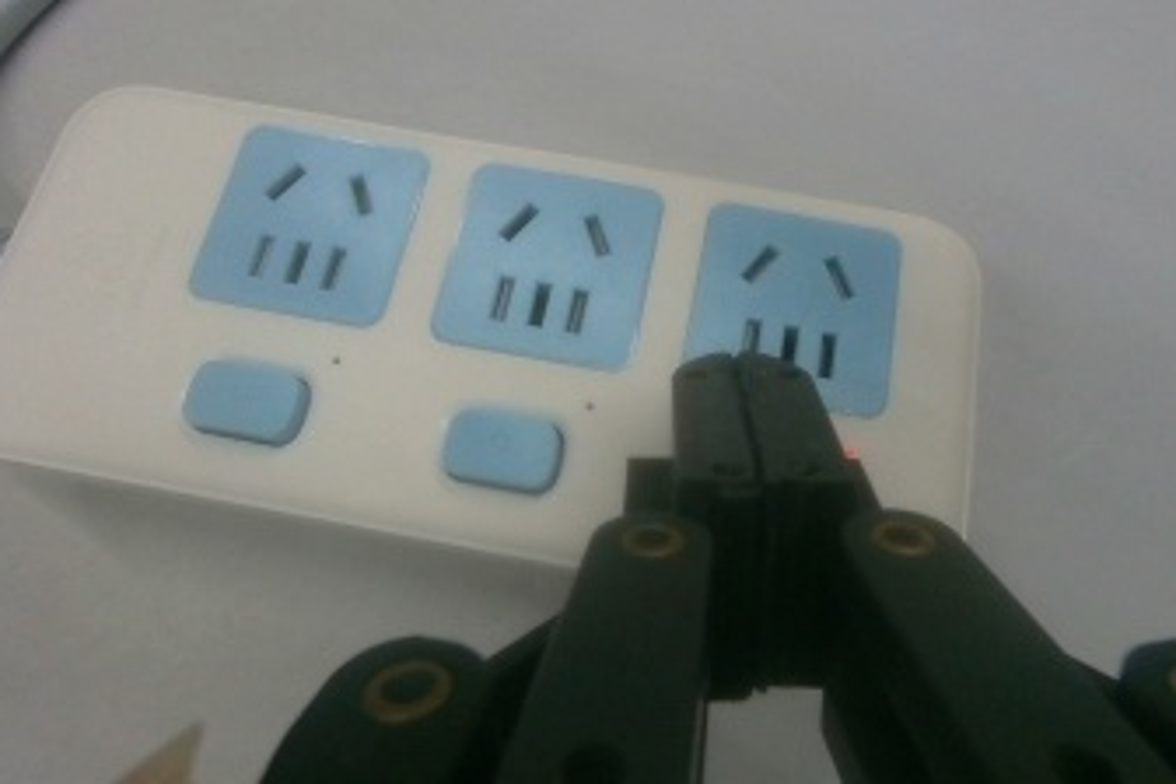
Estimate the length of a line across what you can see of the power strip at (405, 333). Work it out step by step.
True size ≈ 16.3 cm
Edge pixels: (0, 264), (969, 429)
Size in pixels = √((969 - 0)² + (429 - 264)²) = 983 px
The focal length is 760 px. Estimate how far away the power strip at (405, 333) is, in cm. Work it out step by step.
Distance from the camera = focal length × true size / size in pixels = 760 × 16.3 / 983 = 12.6 cm
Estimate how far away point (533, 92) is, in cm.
17.3
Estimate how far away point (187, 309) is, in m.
0.124
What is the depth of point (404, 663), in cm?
6.1
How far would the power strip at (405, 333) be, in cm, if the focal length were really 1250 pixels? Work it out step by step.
Distance from the camera = focal length × true size / size in pixels = 1250 × 16.3 / 983 = 20.7 cm
